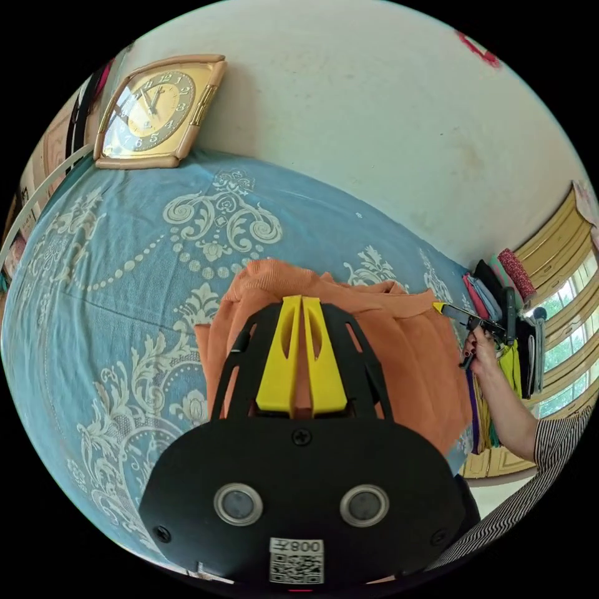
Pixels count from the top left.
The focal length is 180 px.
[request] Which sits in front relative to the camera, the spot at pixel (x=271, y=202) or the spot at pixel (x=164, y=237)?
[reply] The spot at pixel (x=164, y=237).
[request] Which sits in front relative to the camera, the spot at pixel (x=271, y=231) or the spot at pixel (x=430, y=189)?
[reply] The spot at pixel (x=271, y=231).
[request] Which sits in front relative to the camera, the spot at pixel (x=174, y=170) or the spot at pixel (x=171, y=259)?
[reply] The spot at pixel (x=171, y=259).
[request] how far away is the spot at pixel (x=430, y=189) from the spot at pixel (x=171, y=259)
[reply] Around 90.9 centimeters.
